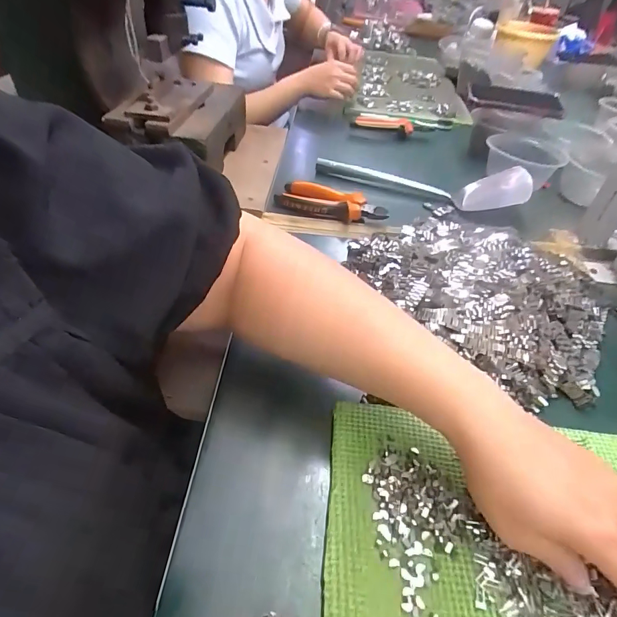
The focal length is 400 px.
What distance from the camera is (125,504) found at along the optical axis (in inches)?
7.50

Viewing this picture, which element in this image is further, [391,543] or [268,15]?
[268,15]

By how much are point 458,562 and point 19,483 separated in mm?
244

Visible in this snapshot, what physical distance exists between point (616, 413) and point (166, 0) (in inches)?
27.65

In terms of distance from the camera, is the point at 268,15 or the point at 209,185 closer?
the point at 209,185

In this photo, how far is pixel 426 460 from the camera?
29.1 centimetres

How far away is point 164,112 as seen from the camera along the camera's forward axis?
1.743ft

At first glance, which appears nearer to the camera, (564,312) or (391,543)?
(391,543)

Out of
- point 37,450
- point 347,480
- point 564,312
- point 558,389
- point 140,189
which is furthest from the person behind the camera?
point 564,312

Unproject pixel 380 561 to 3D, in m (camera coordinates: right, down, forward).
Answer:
(0.044, 0.156, 0.244)

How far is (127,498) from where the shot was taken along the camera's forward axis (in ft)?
0.632

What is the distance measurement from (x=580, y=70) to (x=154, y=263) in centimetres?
172.1

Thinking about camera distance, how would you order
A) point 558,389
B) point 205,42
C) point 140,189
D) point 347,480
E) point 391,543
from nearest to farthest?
point 140,189 → point 391,543 → point 347,480 → point 558,389 → point 205,42

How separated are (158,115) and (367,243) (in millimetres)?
334

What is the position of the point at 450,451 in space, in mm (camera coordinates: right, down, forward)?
(107, 108, 299)

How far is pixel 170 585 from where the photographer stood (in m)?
0.231

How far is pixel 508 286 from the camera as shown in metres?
0.395

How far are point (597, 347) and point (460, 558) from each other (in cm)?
27.3

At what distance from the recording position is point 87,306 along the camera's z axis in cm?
20.5

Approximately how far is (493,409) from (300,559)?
15.1cm

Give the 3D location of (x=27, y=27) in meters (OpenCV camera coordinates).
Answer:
(-0.373, -0.372, 0.523)

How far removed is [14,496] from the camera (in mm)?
152

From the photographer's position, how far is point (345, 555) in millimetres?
245
